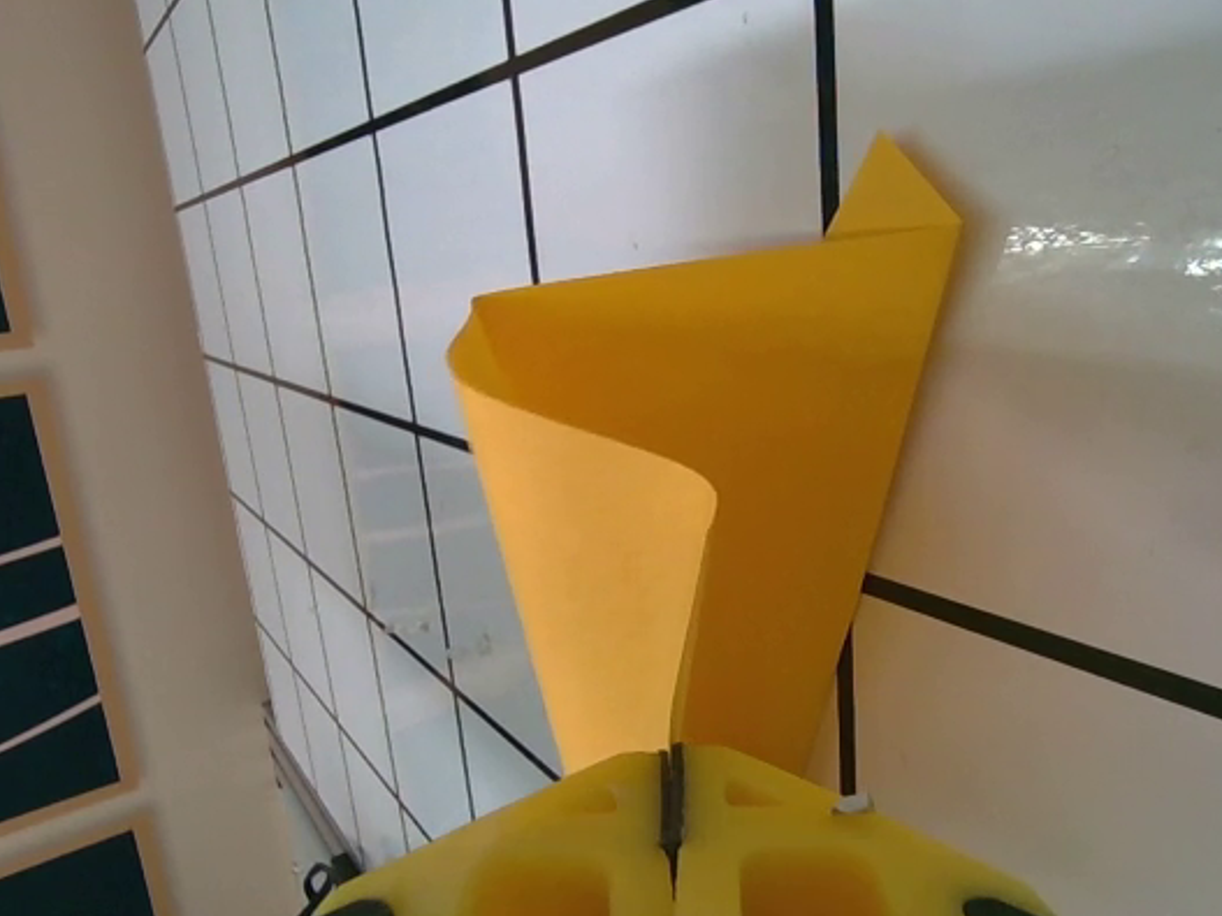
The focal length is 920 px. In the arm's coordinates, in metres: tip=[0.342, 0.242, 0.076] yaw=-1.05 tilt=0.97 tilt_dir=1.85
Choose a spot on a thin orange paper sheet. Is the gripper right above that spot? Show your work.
Thin orange paper sheet: pixel (687, 430)
Where the gripper would land: (1044, 634)
Gap right in the image ≈ -0.031 m
Gap up in the image ≈ 0.030 m
Image right, in the arm's axes = (cos(yaw), sin(yaw)) = (cos(-1.05), sin(-1.05)) = (0.498, -0.867)
Image up, in the arm's axes = (-sin(yaw), cos(yaw)) = (0.867, 0.498)
Move = gap right × image right + gap up × image up = -0.031 × (0.498, -0.867) + 0.030 × (0.867, 0.498) = (0.011, 0.042) m
Target = tip + move = (0.342, 0.242) + (0.011, 0.042) = (0.353, 0.284) m
Length of the move = √(0.011² + 0.042²) = 0.043 m
Lined up (within 0.02 m)? 0.043 ≥ 0.02, so no
